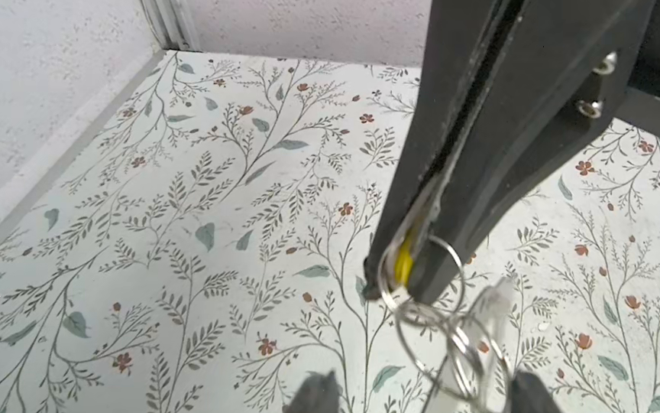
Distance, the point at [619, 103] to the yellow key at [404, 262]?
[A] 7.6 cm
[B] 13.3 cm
[A] 7.6 cm
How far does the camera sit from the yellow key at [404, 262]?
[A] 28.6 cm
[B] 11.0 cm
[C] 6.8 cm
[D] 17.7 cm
[B] 11.0 cm
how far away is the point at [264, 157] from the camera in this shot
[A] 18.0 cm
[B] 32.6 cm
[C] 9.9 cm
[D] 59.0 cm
[D] 59.0 cm
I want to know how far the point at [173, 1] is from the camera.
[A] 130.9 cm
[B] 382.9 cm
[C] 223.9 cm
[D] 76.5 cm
[D] 76.5 cm
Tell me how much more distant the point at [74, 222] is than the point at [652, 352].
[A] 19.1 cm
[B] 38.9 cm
[A] 19.1 cm
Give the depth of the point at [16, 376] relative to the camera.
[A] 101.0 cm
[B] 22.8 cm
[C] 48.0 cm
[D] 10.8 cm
[C] 48.0 cm
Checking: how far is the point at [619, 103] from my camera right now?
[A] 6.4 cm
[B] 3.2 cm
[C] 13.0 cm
[C] 13.0 cm
